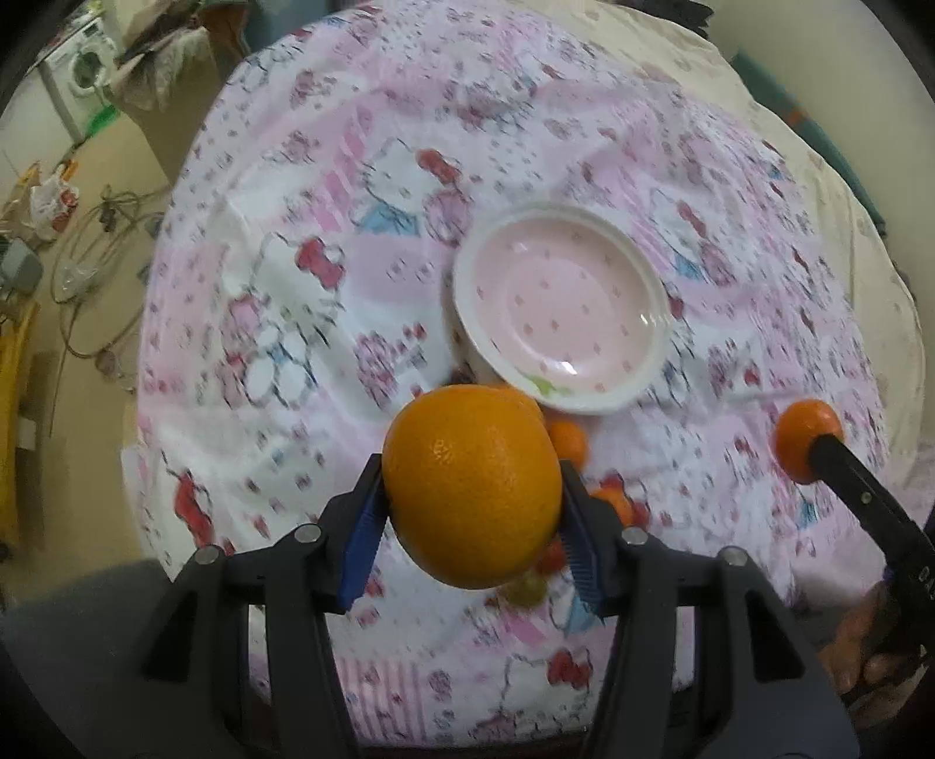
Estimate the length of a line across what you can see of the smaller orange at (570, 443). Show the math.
Physical span ≈ 3.9 cm
Edge pixels: (561, 418), (581, 470)
Span in the image = √((581 - 561)² + (470 - 418)²) = 56 px
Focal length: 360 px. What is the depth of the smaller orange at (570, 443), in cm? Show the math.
Distance from the camera = focal length × physical span / span in the image = 360 × 3.9 / 56 = 25.1 cm
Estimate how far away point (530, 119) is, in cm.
36.7
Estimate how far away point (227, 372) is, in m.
0.214
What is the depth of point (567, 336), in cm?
30.2
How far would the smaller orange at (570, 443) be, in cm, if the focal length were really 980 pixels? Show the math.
Distance from the camera = focal length × physical span / span in the image = 980 × 3.9 / 56 = 68.2 cm
